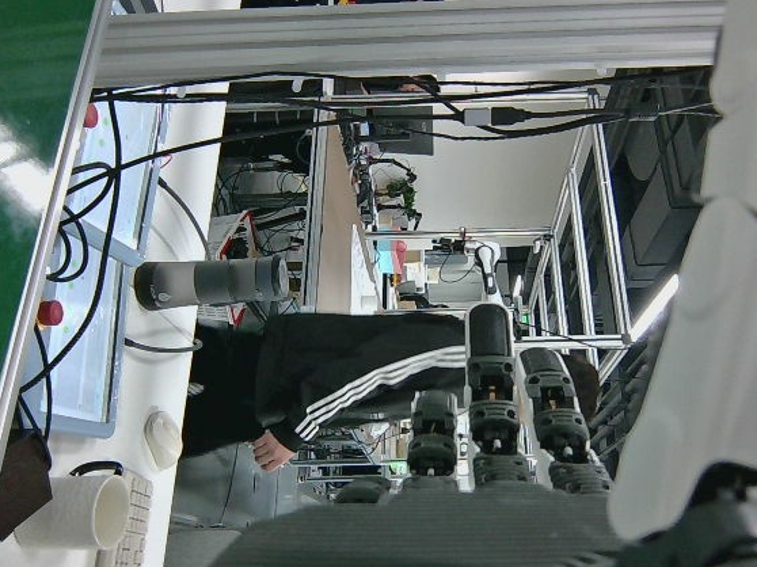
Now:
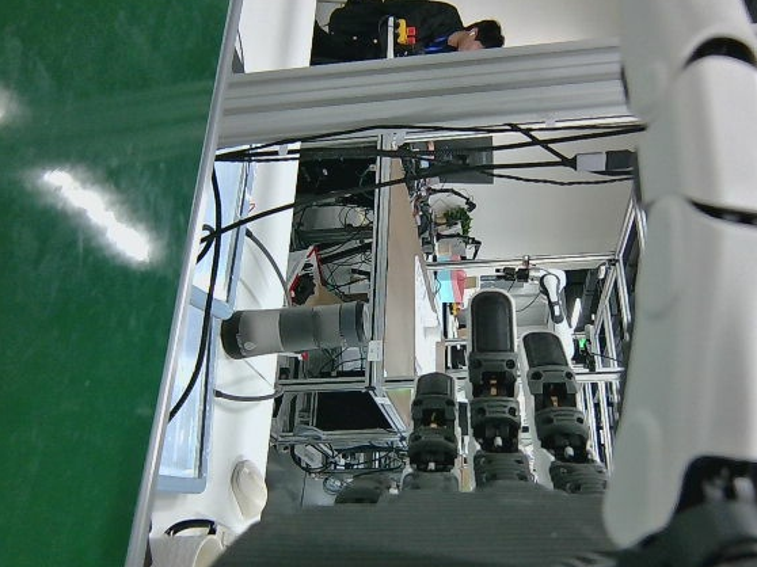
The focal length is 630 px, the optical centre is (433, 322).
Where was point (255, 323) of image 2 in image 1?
[170, 274]
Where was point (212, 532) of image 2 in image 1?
[117, 473]
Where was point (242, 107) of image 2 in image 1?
[139, 46]
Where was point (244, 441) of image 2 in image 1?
[159, 392]
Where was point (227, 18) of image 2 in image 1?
out of view
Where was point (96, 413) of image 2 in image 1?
out of view
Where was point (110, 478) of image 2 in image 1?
out of view
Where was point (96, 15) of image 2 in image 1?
out of view
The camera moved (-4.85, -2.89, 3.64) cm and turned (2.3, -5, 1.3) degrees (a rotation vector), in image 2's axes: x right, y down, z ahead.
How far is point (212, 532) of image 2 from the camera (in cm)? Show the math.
Same point in image 1: (117, 473)
Lens distortion: small
With the camera's turn undone = (117, 473) rotated by (-2.3, 5, -1.3) degrees = (184, 500)
Shift in y = 500 - 532 = -32 px
Pixels from centre = 500 - 322 = 178 px
Depth = (focal length * move down - pixels from centre * move ahead) / shift = (630 * (-2.89) - 178 * 3.64) / (-32) = (-1820.7 - 647.92) / (-32) = -2468.62 / (-32) = 77.1 cm
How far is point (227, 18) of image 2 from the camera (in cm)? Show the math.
Same point in image 1: out of view, so can't triangulate
Depth by eye: about 40.1 cm
